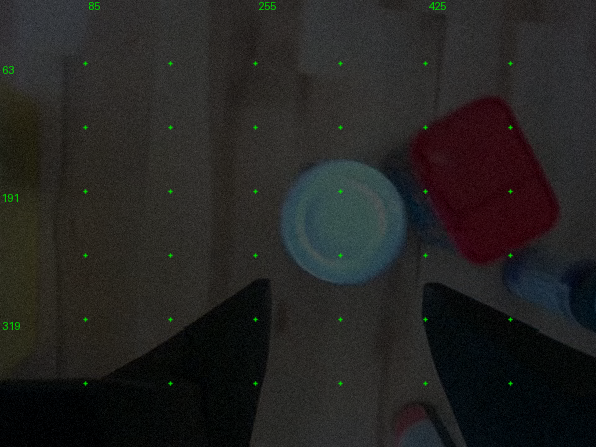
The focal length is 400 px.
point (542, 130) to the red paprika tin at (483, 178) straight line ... 11.3 cm
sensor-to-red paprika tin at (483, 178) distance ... 16.8 cm
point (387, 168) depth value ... 24.9 cm
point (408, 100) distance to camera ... 24.6 cm
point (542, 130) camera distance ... 24.4 cm
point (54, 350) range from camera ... 26.2 cm
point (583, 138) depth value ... 24.3 cm
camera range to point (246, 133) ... 25.1 cm
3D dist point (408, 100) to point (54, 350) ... 27.6 cm
